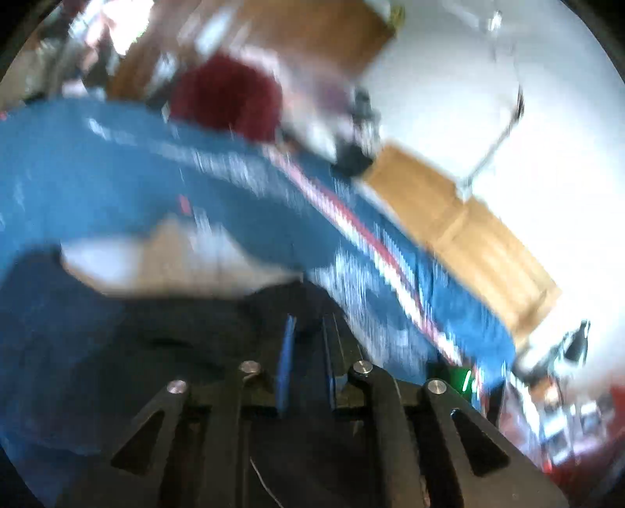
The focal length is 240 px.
- nearer the camera? the point at x=115, y=224 or the point at x=300, y=152
= point at x=115, y=224
- How far do you reckon the point at x=491, y=208 is from the point at x=300, y=152? (in cm)
= 116.7
- What's the spatial distance between the point at x=115, y=224 and the point at x=199, y=303? (in cm)
= 17.9
- Say the depth of the point at x=280, y=58. (in cm)
= 128.8
- In this picture, how far from the camera is the point at x=491, y=208? (in cm)
= 102.9
- which is deeper the point at x=350, y=206 or the point at x=199, y=303
= point at x=350, y=206
- What is the distance between the camera and the point at x=322, y=141? (in cm)
= 138.6
- Estimate the true distance between the point at x=322, y=141 and the point at x=280, y=58. (in cm)
= 80.0
